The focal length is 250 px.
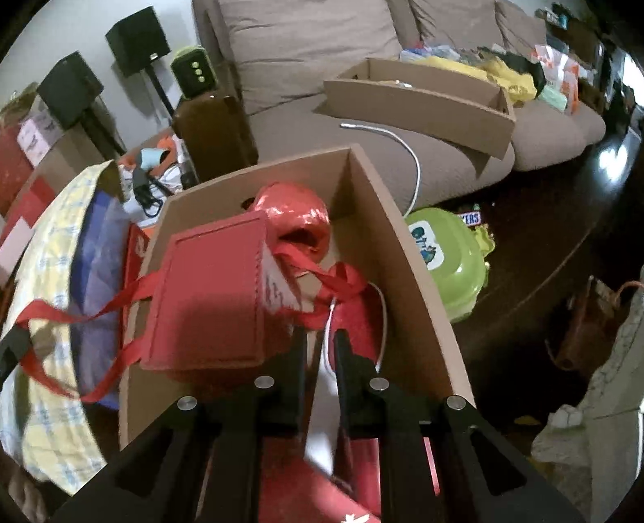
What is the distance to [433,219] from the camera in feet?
1.37

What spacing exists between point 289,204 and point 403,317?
0.486 ft

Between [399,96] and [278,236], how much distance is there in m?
0.35

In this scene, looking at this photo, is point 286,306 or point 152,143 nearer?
point 286,306

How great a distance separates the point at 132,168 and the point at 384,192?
704 millimetres

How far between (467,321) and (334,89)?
0.65 m

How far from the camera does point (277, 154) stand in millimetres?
428

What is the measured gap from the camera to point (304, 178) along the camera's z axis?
0.28 m

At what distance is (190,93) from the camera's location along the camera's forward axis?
28.6 cm

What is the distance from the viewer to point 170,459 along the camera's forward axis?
0.04m

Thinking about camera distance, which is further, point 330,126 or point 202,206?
point 330,126

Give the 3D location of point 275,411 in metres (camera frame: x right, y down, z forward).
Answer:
(-0.014, 0.045, 0.065)

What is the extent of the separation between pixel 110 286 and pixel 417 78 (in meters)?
0.72

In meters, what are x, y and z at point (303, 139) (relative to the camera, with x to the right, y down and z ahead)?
(-0.035, -0.234, 0.442)

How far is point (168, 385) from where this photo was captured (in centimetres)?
18.1

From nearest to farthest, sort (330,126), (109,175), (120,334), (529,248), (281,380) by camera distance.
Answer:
(281,380) → (120,334) → (109,175) → (330,126) → (529,248)

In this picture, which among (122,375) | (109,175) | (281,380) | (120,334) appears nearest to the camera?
(281,380)

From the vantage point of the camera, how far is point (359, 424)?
0.203 feet

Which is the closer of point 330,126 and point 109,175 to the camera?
point 109,175

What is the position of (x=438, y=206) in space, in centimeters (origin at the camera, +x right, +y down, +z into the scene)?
(24.0, -11.5, 47.5)

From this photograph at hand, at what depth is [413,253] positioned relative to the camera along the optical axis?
6.54 inches

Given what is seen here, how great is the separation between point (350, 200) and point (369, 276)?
0.10 meters

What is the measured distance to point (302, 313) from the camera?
239 millimetres
